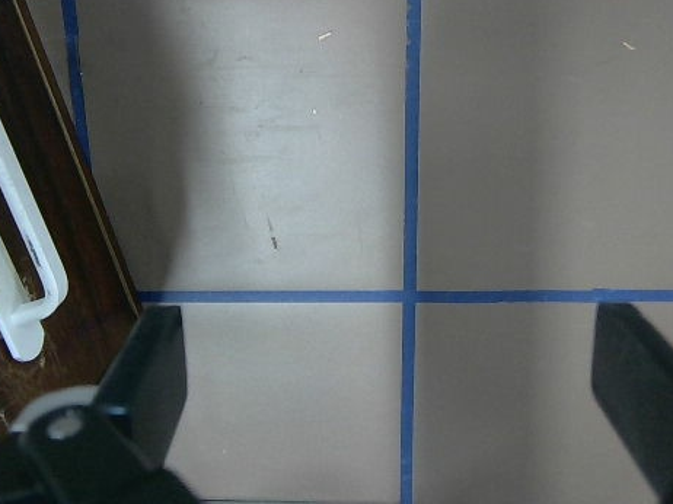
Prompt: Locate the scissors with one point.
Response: scissors not found

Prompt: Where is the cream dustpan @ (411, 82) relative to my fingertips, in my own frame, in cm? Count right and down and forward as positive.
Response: no cream dustpan in this image

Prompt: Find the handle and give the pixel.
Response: (0, 156)

